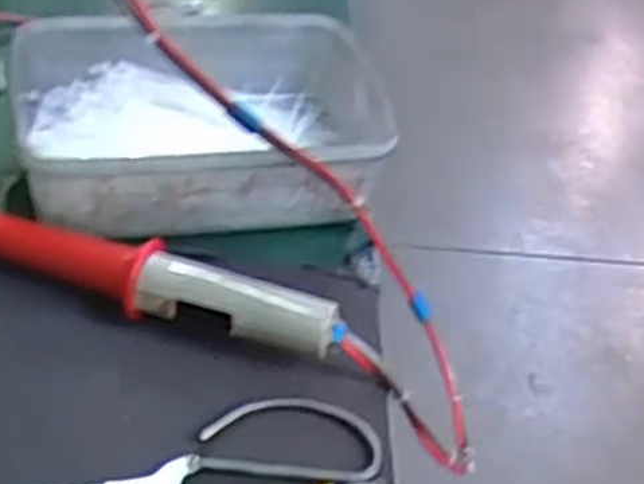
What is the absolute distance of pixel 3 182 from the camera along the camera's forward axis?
1.886ft

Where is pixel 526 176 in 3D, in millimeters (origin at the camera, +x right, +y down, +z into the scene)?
(379, -121, 1749)

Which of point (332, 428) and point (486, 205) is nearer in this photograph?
point (332, 428)

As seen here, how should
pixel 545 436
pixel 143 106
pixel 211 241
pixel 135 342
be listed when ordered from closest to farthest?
pixel 135 342, pixel 211 241, pixel 143 106, pixel 545 436

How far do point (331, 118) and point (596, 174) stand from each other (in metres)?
1.360

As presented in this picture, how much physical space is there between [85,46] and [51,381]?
0.252m

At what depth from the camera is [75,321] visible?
19.69 inches

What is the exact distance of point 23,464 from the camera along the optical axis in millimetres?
432

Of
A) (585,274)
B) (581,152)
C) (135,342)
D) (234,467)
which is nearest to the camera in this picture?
(234,467)

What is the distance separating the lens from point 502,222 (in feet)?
5.617

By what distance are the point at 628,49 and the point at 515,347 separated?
45.30 inches

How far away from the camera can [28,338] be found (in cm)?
49.0

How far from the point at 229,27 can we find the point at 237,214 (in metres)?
0.155

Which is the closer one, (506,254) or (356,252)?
(356,252)

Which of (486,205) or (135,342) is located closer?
(135,342)

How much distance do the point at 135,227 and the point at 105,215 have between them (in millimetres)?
20

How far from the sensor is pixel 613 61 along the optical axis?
2.303 meters

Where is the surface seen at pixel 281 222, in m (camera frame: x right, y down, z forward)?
(-0.025, -0.012, 0.567)

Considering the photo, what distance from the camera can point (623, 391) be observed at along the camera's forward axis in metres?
1.484

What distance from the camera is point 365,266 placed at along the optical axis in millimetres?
562

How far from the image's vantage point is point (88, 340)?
493 millimetres

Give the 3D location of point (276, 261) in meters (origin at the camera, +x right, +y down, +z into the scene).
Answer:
(-0.027, 0.012, 0.556)

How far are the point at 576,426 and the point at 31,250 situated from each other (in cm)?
110.1
